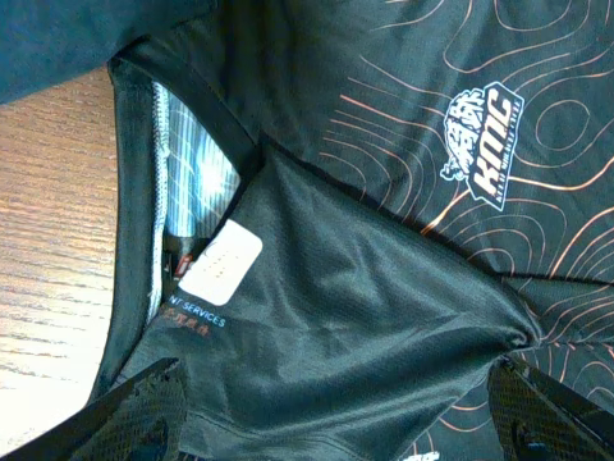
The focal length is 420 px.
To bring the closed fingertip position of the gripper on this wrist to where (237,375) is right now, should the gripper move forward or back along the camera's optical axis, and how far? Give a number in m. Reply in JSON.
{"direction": "forward", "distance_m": 0.112}

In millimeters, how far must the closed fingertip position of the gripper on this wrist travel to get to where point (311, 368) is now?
129

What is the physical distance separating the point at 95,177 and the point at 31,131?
0.103ft

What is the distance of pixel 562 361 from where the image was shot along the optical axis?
26.6cm

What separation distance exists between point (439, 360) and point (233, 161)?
0.16 meters

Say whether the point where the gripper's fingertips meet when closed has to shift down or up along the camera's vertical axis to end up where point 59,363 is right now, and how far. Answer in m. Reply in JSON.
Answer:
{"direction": "down", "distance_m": 0.026}

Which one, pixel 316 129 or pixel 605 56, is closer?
pixel 316 129

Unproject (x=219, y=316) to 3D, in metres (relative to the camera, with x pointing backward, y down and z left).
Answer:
(-0.203, 0.041, 0.041)

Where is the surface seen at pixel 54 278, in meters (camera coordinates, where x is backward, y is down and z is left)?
(-0.194, 0.022, 0.113)

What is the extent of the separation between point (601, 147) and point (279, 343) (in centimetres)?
25.2

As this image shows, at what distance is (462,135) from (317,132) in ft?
0.30

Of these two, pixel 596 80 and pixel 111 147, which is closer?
pixel 111 147

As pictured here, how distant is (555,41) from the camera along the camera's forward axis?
25.8 centimetres

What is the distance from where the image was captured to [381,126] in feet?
0.76

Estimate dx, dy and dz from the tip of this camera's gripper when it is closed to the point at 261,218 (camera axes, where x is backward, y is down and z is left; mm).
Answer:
(-109, -40, 28)

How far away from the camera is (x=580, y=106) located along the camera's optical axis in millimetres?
264

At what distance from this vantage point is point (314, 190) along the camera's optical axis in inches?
8.34

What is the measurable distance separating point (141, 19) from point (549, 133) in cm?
24.2

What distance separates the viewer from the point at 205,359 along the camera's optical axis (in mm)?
203

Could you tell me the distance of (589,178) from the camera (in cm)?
26.7

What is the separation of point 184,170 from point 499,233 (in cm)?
18.7

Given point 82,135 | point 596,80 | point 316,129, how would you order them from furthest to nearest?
point 596,80
point 316,129
point 82,135

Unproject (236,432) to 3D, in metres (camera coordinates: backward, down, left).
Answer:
(-0.206, 0.099, 0.034)

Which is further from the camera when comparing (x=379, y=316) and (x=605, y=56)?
(x=605, y=56)

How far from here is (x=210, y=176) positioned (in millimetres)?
204

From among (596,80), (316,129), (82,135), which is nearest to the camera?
(82,135)

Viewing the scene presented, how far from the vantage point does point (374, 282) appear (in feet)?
0.73
